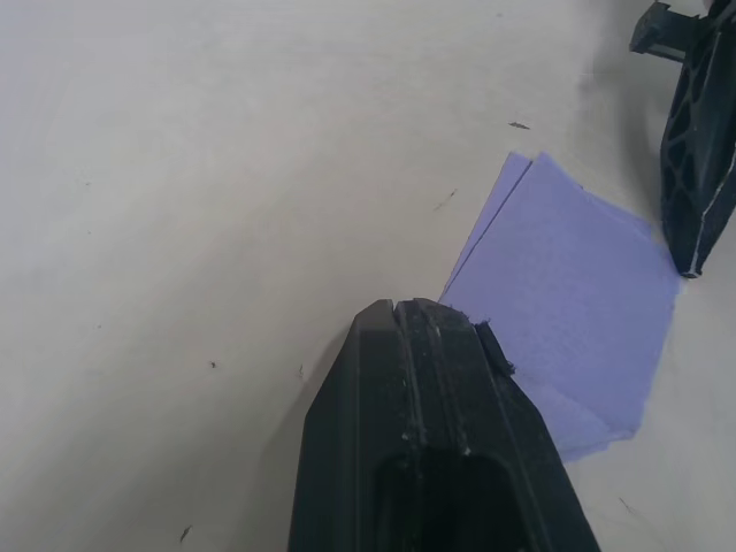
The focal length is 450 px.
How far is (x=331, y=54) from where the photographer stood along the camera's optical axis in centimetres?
15.7

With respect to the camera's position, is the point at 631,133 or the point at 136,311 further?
the point at 631,133

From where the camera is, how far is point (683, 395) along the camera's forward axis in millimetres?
106

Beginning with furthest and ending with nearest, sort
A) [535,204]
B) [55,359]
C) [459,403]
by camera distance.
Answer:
[535,204] → [55,359] → [459,403]

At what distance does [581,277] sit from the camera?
0.120 metres

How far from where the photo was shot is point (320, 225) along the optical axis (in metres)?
0.115

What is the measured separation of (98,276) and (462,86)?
129 millimetres

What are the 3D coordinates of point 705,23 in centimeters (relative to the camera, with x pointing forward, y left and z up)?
(13.8, -10.4, 7.8)

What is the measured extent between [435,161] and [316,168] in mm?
36

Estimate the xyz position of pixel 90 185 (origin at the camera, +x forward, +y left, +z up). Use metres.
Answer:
(0.112, 0.070, 0.022)

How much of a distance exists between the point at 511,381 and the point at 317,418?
0.099 ft

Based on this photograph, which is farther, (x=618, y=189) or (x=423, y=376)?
(x=618, y=189)

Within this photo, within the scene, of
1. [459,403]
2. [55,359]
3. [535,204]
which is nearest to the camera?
[459,403]

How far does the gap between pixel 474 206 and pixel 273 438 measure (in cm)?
8.1

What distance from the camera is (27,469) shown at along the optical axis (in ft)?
0.257

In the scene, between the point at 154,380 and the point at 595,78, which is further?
the point at 595,78

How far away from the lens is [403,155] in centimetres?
13.4

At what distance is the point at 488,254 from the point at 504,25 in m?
0.122

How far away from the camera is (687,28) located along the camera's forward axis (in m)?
0.145

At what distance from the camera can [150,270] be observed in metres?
0.102

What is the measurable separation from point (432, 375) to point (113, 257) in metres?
0.079

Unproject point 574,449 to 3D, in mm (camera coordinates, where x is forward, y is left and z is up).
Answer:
(94, -43, -36)

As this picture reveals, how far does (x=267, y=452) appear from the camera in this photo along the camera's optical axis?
0.278 feet
